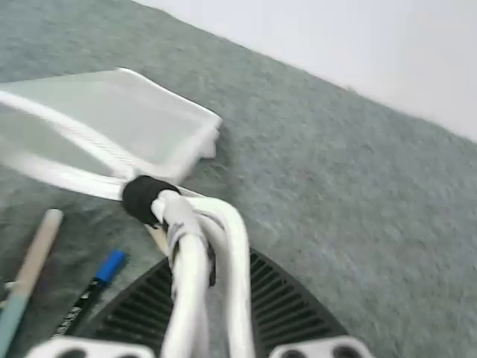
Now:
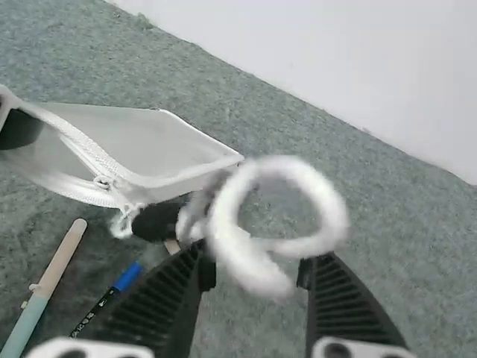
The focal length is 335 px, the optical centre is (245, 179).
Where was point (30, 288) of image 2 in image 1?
[7, 286]
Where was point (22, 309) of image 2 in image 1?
[2, 308]
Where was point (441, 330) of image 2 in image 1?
[438, 288]
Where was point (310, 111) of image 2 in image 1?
[290, 73]
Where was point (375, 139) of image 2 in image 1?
[361, 98]
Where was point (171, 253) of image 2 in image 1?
[156, 239]
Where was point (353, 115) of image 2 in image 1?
[337, 75]
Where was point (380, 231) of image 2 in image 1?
[371, 193]
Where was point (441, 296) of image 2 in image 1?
[436, 253]
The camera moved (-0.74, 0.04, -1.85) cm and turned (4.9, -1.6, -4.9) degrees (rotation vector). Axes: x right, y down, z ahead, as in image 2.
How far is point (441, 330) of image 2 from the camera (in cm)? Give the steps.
In image 1: (438, 288)
Lens distortion: small
Without the rotation = (438, 288) rotated by (-4.9, 1.6, 4.9) degrees = (446, 340)
Shift in y = 340 − 330 = 10 px
Pixels from centre = 340 − 179 = 161 px
Depth = (focal length × move down − pixels from centre × move ahead) / shift = (335 × 0.04 − 161 × (-1.85)) / 10 = (13.4 − (-297.85)) / 10 = 311.25 / 10 = 31.1 cm
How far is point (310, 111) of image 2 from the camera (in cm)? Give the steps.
In image 1: (290, 73)
Lens distortion: small
Without the rotation = (290, 73) rotated by (-4.9, 1.6, 4.9) degrees = (306, 108)
Shift in x = 306 − 310 = -4 px, too small to triangulate
Estimated depth ≈ 49.7 cm
